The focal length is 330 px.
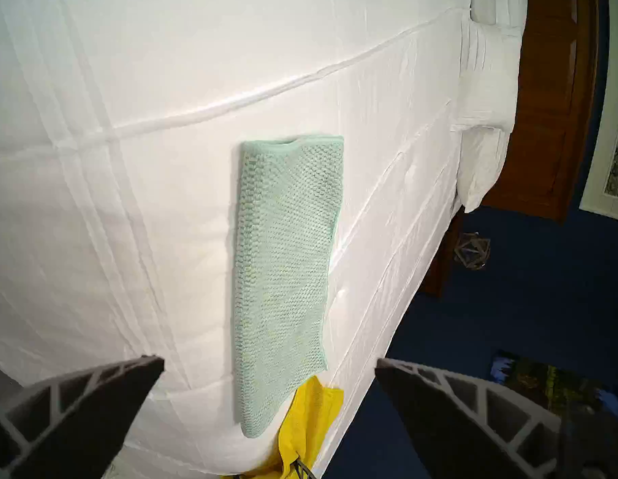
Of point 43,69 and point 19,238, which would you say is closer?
point 43,69

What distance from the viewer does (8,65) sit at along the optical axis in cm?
11.5

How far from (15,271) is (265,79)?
0.216 metres

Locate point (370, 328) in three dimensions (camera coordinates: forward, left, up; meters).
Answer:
(0.729, -0.140, -0.195)

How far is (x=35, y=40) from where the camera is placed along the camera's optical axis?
0.115 metres

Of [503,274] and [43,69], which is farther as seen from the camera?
[503,274]

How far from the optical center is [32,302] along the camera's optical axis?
0.658 ft

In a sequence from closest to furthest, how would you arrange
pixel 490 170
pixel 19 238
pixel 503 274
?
pixel 19 238
pixel 490 170
pixel 503 274

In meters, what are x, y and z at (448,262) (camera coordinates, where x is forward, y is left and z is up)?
(2.105, -0.880, -0.133)

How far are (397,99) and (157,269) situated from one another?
50.8 cm

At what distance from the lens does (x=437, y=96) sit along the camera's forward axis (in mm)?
841

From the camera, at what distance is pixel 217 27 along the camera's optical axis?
0.183 meters

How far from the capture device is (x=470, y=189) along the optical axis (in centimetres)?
143.9

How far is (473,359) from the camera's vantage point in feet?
5.933

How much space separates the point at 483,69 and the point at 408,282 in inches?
29.26

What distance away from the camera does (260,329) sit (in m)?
0.270

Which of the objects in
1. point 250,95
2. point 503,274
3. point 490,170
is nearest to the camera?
point 250,95

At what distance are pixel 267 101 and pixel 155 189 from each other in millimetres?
107

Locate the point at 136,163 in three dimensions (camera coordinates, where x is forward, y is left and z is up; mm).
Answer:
(161, 87, 41)

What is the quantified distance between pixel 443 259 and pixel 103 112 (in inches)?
84.46

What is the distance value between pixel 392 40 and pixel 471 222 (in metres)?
2.015

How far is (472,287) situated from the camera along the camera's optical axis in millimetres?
2253
